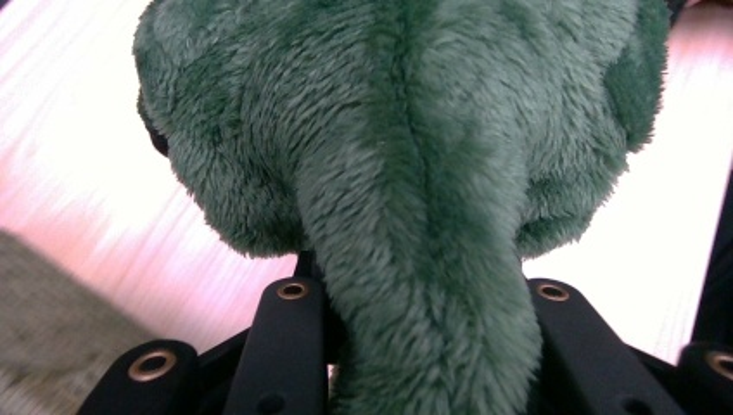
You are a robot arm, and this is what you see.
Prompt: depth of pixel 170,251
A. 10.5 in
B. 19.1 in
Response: A.

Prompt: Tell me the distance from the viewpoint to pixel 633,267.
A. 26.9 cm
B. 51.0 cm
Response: A.

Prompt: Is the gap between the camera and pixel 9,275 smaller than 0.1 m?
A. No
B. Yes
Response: A.

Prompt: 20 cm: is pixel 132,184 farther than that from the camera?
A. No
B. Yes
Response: B.

